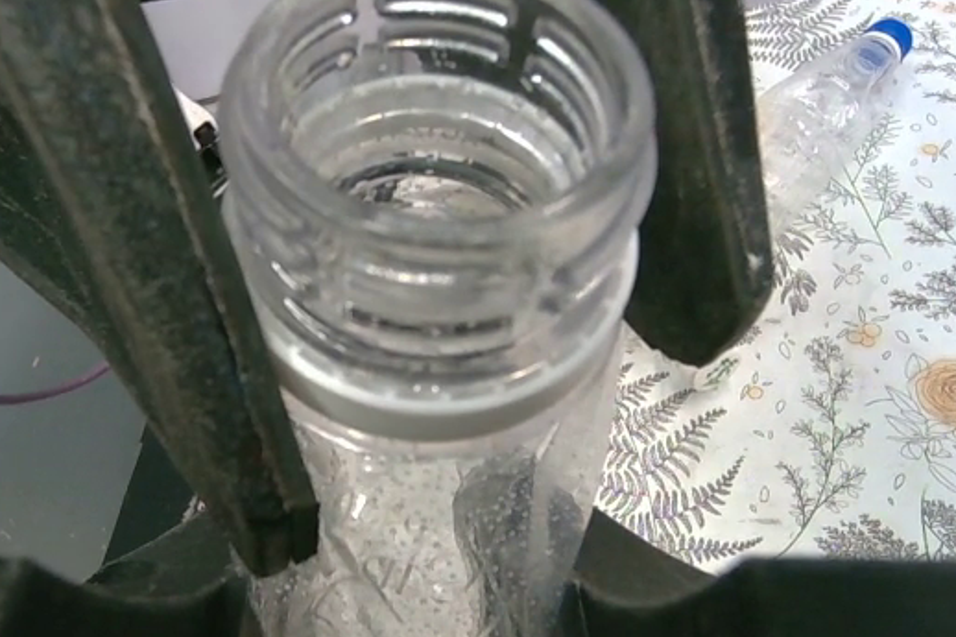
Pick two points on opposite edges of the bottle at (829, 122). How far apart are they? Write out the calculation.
True size ≈ 6.3 cm
Edge pixels: (781, 81), (857, 145)
Size in the image = √((857 - 781)² + (145 - 81)²) = 99 px
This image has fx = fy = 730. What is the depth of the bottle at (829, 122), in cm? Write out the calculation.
Depth = focal length · true size / size in the image = 730 · 6.3 / 99 = 46.5 cm
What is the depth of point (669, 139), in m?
0.065
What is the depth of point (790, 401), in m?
0.378
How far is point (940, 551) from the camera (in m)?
0.316
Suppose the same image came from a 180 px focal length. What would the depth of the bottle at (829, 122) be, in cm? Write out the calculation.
Depth = focal length · true size / size in the image = 180 · 6.3 / 99 = 11.5 cm
